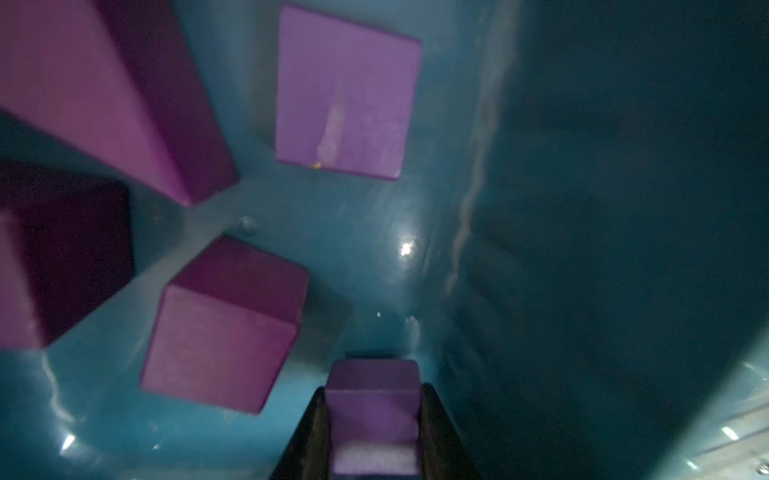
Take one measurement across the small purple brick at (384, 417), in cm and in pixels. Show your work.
Physical size ≈ 2.6 cm
Endpoints: (329, 417), (417, 417)
Size in pixels = 417 - 329 = 88 px
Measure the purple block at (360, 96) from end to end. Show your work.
Physical size ≈ 2.9 cm
Endpoints: (278, 82), (412, 106)
Size in pixels = √((412 - 278)² + (106 - 82)²) = 136 px
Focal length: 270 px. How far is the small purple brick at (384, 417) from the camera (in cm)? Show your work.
Depth = focal length · physical size / size in pixels = 270 · 2.6 / 88 = 8.0 cm
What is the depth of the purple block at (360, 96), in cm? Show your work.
Depth = focal length · physical size / size in pixels = 270 · 2.9 / 136 = 5.8 cm
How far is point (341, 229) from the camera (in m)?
0.08
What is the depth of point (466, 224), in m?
0.09
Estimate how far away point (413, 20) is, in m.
0.07
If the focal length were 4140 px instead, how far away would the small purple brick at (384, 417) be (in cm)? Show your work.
Depth = focal length · physical size / size in pixels = 4140 · 2.6 / 88 = 122.3 cm
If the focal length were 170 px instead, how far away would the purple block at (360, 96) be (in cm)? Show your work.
Depth = focal length · physical size / size in pixels = 170 · 2.9 / 136 = 3.6 cm
